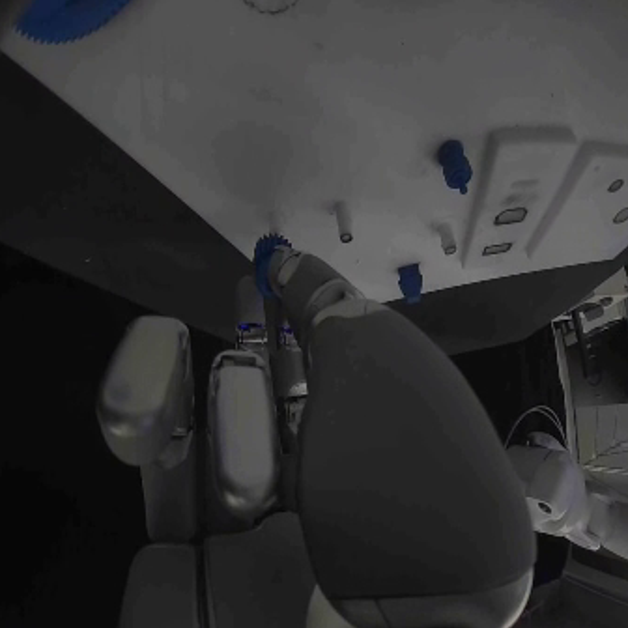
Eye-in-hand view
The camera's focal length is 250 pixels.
**Tell me how far it is between point (x=395, y=217) and point (x=335, y=217). Give it in centimetres. Leave out the unit.**
3.9

**Point to a thin peg. Not visible? Then just say 'NOT_FOUND'.**
(x=341, y=219)

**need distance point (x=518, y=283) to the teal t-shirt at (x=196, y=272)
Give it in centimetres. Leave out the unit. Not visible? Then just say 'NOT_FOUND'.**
NOT_FOUND

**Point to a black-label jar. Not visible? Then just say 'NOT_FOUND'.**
NOT_FOUND

